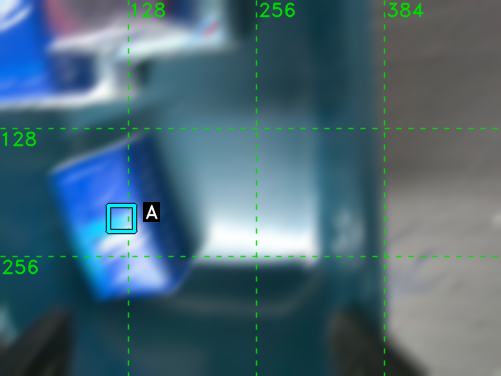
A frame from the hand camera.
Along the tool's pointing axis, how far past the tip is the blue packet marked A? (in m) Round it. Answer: 0.06 m.
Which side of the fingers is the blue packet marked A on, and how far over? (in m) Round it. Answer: Left by 0.04 m.
